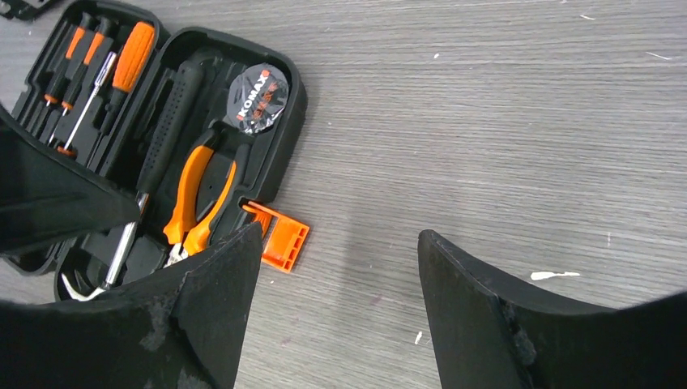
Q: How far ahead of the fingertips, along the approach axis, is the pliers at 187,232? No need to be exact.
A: Around 6 cm forward.
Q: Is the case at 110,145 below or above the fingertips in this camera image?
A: The case at 110,145 appears above the fingertips in the camera image.
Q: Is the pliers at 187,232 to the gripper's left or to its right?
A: Looks like left.
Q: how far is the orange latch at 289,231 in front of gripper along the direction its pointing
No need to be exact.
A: It's 6 cm.
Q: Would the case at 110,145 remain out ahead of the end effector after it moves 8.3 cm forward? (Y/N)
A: Y
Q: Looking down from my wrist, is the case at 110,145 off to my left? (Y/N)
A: Y
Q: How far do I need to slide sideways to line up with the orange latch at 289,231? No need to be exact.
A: Best guess: 4 cm to the left.
